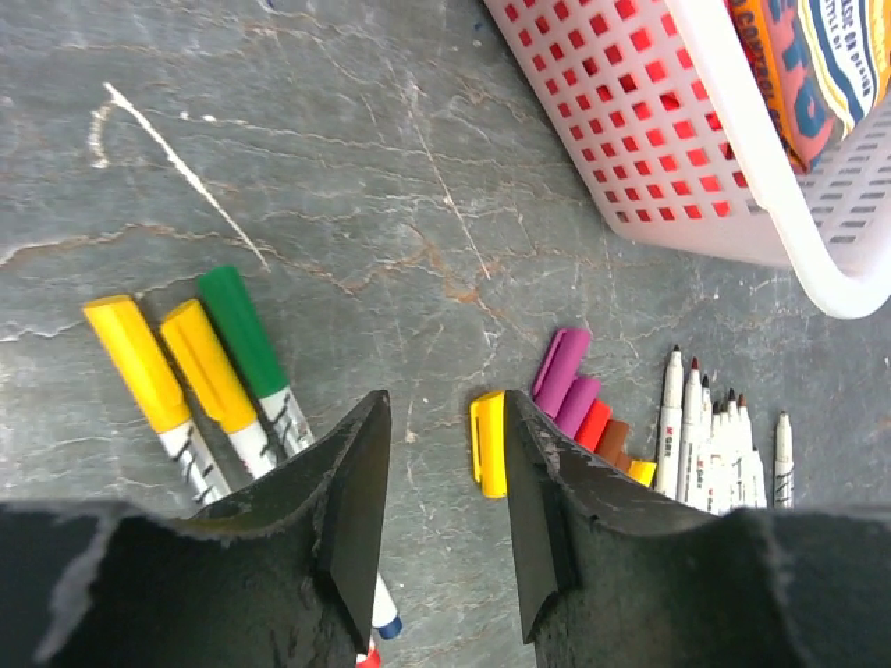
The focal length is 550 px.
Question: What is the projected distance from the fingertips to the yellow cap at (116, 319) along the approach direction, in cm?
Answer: Approximately 1.7 centimetres

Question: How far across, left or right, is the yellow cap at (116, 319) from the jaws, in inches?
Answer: 3.5 inches left

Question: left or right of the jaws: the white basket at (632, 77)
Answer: Right

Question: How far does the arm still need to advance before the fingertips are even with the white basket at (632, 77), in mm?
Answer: Approximately 96 millimetres

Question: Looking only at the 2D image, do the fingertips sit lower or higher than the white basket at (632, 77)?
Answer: Lower

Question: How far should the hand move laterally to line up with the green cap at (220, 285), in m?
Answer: 0.066 metres left

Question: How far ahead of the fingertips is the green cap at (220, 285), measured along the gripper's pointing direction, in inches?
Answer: Approximately 1.3 inches

